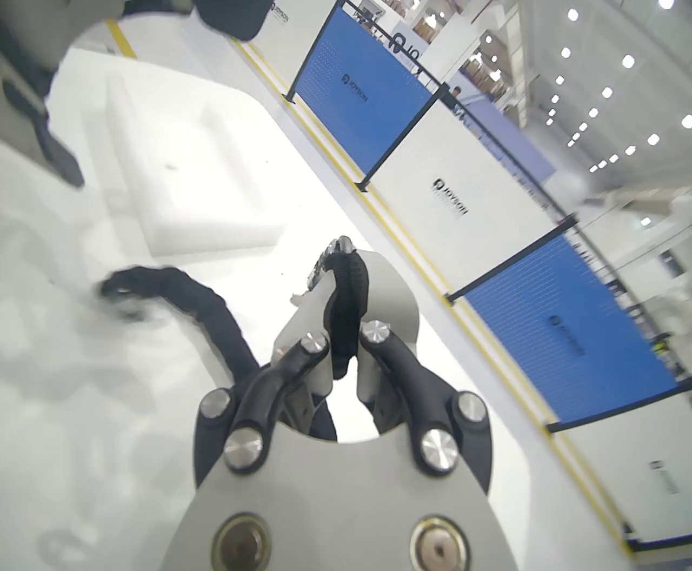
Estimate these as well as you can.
In this photo, does the point at (532, 63) lie less than 2 m from the point the shot was taken from? Yes or no?
no
distance camera the point at (322, 390)
0.09 m
Report the depth difference of the point at (612, 180) with respect to the point at (448, 403).
3.83 m
